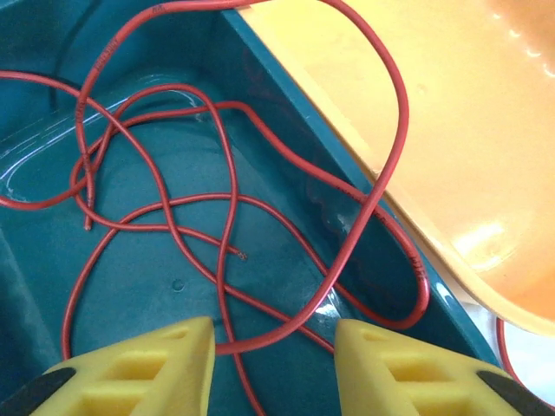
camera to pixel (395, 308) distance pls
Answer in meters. 0.134
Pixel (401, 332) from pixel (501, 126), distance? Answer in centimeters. 13.1
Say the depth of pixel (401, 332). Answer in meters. 0.137
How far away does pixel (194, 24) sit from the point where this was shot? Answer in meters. 0.148
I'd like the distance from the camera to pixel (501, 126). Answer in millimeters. 186
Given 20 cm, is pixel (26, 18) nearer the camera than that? yes
